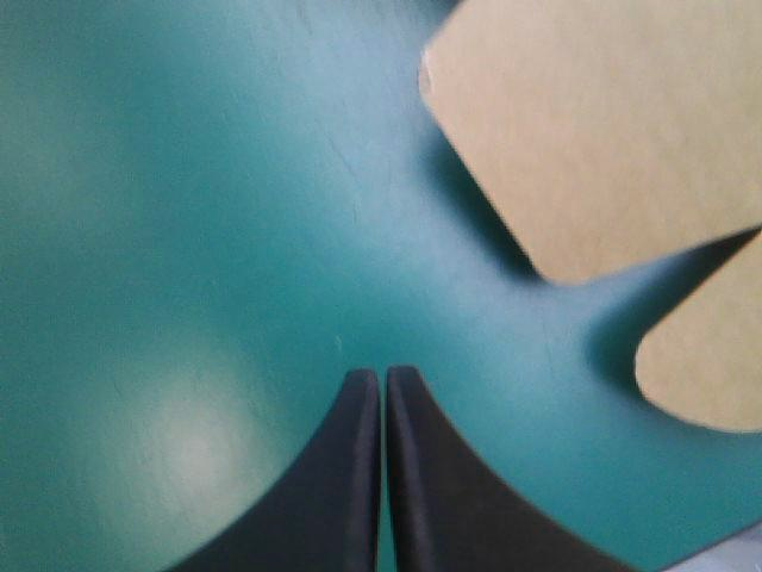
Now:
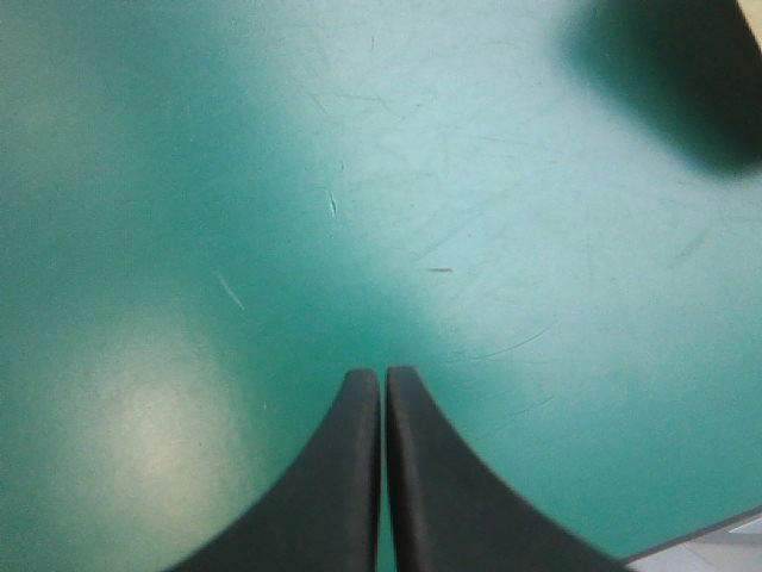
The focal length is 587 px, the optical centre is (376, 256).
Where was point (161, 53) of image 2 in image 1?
[187, 242]
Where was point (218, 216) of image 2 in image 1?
[248, 367]
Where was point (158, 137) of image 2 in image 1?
[193, 310]
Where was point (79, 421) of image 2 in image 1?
[161, 544]
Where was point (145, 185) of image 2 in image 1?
[188, 349]
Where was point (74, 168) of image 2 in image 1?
[130, 343]
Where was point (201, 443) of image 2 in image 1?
hidden
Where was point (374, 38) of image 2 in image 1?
[353, 209]
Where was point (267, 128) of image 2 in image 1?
[277, 291]
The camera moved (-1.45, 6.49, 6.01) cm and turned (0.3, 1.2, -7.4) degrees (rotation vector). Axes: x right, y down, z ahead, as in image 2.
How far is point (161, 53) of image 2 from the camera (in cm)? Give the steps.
Same point in image 1: (187, 242)
Lens distortion: small
With the camera's turn undone = (187, 242) rotated by (-0.3, -1.2, 7.4) degrees = (177, 220)
Shift in y = 220 - 53 = 167 px
Pixels from centre = 220 - 256 = -36 px
Depth = (focal length × move down - pixels from centre × move ahead) / shift = (587 × 6.49 - (-36) × 6.01) / 167 = (3809.63 - (-216.36)) / 167 = 4025.99 / 167 = 24.1 cm
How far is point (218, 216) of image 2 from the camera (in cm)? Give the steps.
Same point in image 1: (248, 367)
Lens distortion: small
With the camera's turn undone = (248, 367) rotated by (-0.3, -1.2, 7.4) degrees = (221, 352)
Shift in y = 352 - 216 = 136 px
Pixels from centre = 352 - 256 = 96 px
Depth = (focal length × move down - pixels from centre × move ahead) / shift = (587 × 6.49 - 96 × 6.01) / 136 = (3809.63 - 576.96) / 136 = 3232.67 / 136 = 23.8 cm
